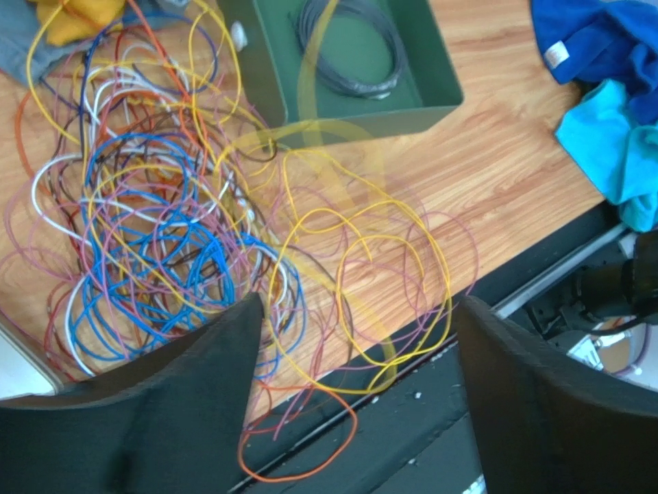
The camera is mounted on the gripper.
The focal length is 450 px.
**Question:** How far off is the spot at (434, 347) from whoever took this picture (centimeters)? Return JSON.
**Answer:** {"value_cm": 42.2}

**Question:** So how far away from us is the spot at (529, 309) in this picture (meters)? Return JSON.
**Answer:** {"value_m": 0.471}

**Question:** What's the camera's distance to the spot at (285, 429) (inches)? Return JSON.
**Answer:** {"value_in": 14.0}

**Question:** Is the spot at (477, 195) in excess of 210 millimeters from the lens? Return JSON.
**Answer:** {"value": true}

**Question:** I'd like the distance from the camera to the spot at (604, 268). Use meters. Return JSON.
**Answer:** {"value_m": 0.473}

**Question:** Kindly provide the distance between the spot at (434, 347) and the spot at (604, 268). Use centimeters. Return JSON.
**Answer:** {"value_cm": 22.5}

